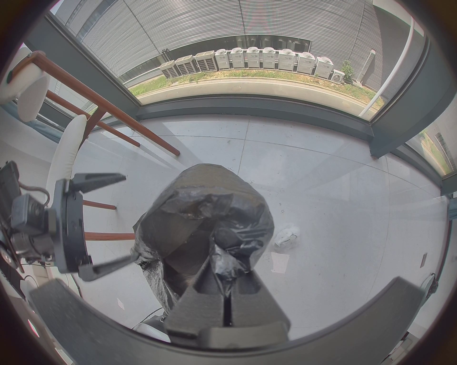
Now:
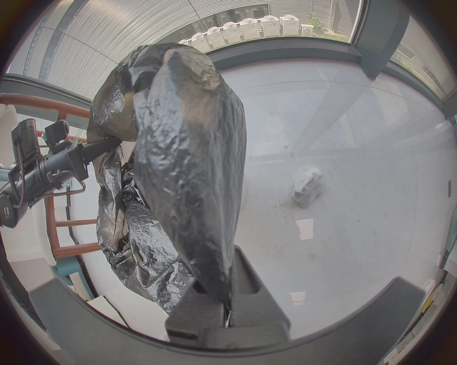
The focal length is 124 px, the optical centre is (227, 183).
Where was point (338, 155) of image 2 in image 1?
[318, 221]
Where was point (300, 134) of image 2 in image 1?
[294, 197]
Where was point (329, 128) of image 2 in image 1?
[318, 198]
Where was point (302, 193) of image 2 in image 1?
[279, 245]
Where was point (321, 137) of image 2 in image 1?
[309, 204]
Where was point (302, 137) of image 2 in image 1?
[294, 200]
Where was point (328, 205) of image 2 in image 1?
[298, 256]
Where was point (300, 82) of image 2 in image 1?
[311, 152]
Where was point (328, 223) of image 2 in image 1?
[294, 269]
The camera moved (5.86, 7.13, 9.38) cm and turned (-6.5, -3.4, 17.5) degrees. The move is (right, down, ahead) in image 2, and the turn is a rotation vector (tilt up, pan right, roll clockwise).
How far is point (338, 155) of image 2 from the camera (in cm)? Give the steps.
Same point in image 1: (318, 221)
Lens distortion: too large to triangulate
Depth: about 28.8 cm
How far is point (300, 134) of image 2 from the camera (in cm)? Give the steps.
Same point in image 1: (294, 197)
Lens distortion: too large to triangulate
Depth: about 32.4 cm
